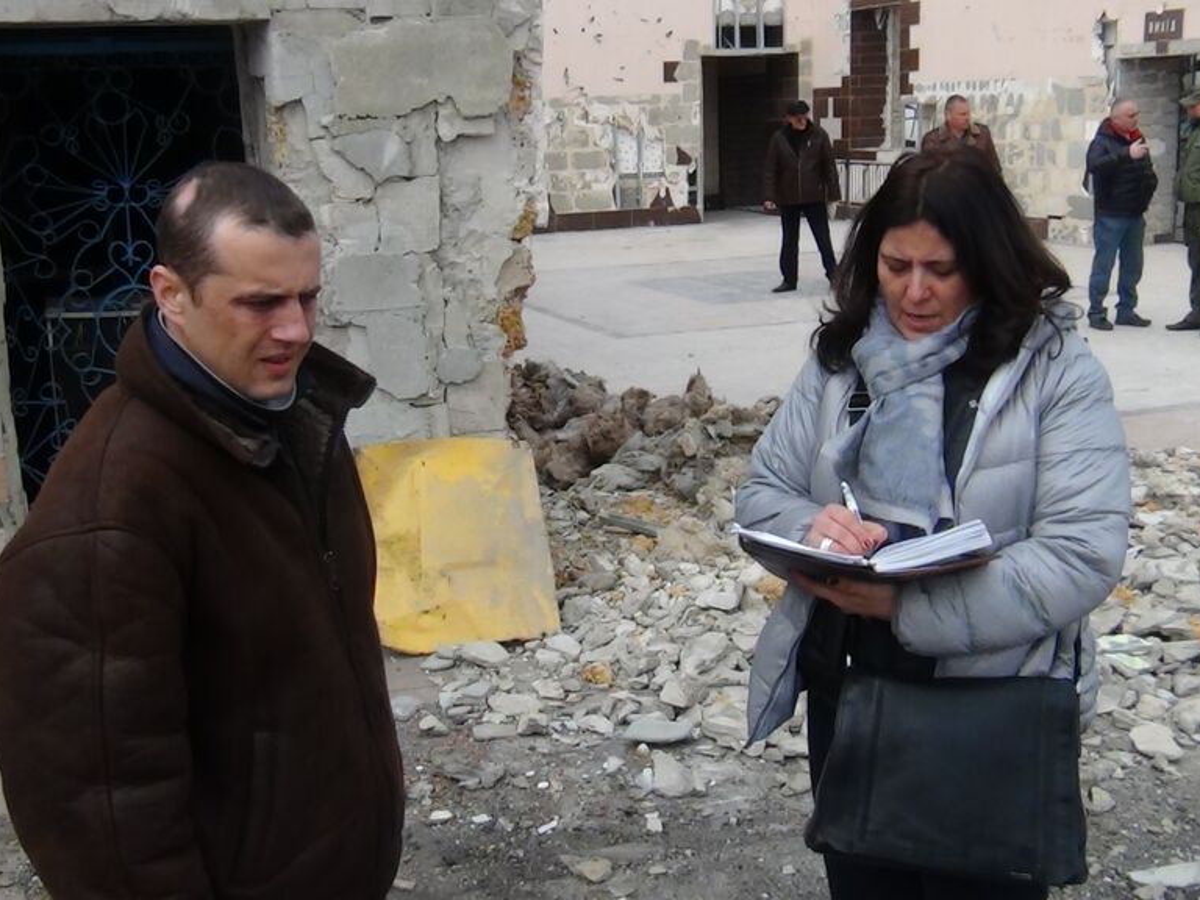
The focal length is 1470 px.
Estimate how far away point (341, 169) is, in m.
5.086
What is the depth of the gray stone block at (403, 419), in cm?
528.5
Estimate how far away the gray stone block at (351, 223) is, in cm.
512.1
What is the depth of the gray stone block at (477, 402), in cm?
538.3
